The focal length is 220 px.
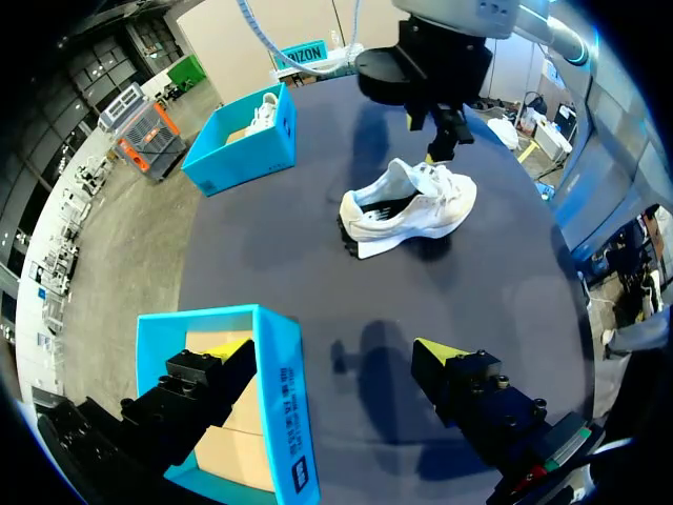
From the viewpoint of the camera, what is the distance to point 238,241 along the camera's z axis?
49.2 centimetres

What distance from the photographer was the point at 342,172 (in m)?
0.515

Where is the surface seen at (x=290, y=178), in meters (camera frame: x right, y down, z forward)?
(-0.114, -0.206, 0.544)

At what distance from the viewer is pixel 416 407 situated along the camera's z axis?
0.279 m

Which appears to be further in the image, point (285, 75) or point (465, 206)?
point (285, 75)

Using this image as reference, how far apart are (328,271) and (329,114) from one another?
0.581 metres

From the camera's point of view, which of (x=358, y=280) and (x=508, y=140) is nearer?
(x=358, y=280)

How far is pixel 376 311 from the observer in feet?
1.190

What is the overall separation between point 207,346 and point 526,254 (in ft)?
2.276

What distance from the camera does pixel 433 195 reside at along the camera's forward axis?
0.319m

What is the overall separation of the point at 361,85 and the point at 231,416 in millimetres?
536

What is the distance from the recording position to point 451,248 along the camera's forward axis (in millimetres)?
379

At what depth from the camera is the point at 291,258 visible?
44.0cm

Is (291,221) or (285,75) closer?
(291,221)

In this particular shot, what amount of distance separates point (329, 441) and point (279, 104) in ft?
2.554

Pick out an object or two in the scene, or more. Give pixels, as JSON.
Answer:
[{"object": "shoe", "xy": [408, 205]}]

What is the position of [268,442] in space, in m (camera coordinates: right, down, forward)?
(-0.075, 0.211, 0.181)

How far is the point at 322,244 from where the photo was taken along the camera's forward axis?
439 millimetres
